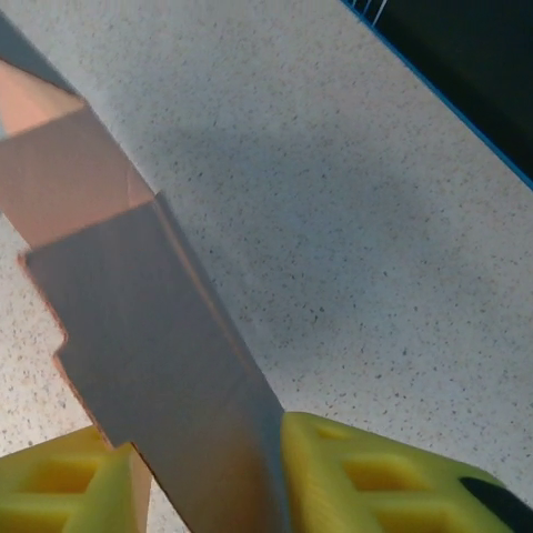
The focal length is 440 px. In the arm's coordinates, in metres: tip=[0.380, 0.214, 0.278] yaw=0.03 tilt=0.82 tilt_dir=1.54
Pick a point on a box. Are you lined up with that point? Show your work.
Box: pixel (143, 322)
Where the gripper would land if lowered straight down: (216, 432)
Offset right in the picture ≈ -0.014 m
Offset up in the picture ≈ 0.019 m
Picture right, in the arm's axes = (cos(yaw), sin(yaw)) = (cos(0.03), sin(0.03)) = (1.000, 0.030)
Picture up, in the arm's axes = (-sin(yaw), cos(yaw)) = (-0.030, 1.000)
Move = offset right * picture right + offset up * picture up = -0.014 * (1.000, 0.030) + 0.019 * (-0.030, 1.000) = (-0.015, 0.019) m
New position = tip + move = (0.380, 0.214) + (-0.015, 0.019) = (0.365, 0.233) m
Length of the move = sqrt((-0.015)^2 + 0.019^2) = 0.024 m
Lined up (within 0.02 m)? 0.024 >= 0.02, so no
